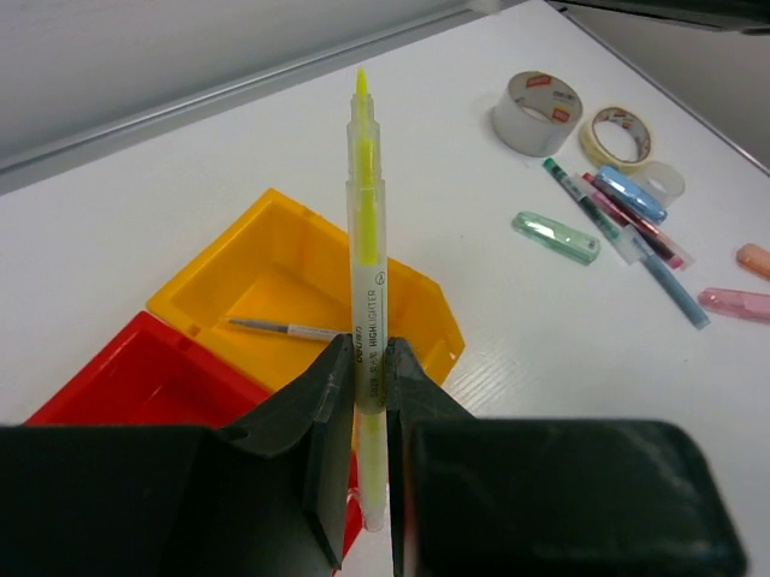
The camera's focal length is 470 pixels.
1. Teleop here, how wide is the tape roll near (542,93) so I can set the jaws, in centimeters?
Around 8.1 centimetres.
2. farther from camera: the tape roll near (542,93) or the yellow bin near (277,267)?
The tape roll.
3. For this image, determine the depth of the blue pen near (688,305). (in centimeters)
Around 43.8 centimetres.
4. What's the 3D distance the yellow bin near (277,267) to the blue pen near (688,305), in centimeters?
Around 37.8 centimetres.
